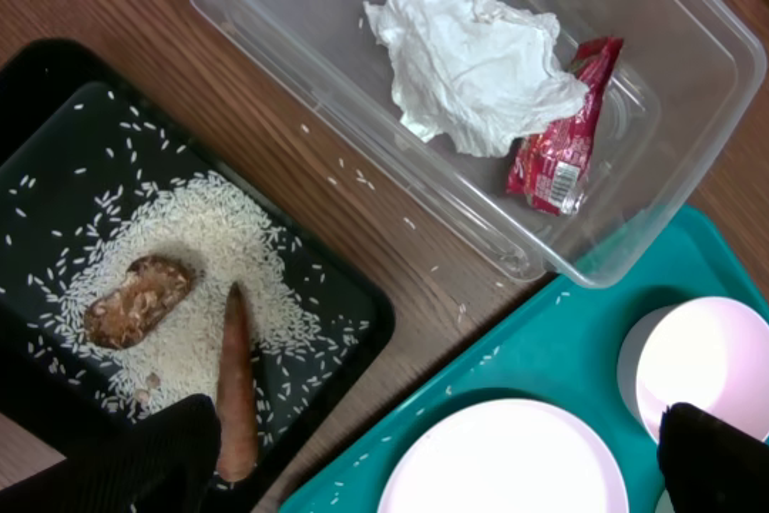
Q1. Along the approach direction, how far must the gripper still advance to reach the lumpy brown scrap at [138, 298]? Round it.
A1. 17 cm.

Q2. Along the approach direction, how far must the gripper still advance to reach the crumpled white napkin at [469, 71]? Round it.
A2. 25 cm.

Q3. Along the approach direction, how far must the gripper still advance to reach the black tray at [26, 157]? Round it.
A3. 22 cm.

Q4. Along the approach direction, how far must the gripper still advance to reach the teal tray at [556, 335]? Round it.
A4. 22 cm.

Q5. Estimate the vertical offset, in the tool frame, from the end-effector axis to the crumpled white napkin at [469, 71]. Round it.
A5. 5 cm up.

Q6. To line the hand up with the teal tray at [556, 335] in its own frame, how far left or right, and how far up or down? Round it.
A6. 9 cm to the right; 14 cm down.

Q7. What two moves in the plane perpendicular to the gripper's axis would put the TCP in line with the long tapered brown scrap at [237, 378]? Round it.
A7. 13 cm to the left; 13 cm down.

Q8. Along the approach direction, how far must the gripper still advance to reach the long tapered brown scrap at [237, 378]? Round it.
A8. 16 cm.

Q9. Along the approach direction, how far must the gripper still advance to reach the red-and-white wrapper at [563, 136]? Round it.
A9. 26 cm.

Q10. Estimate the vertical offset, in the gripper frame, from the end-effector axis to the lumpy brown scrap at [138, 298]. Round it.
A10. 7 cm down.

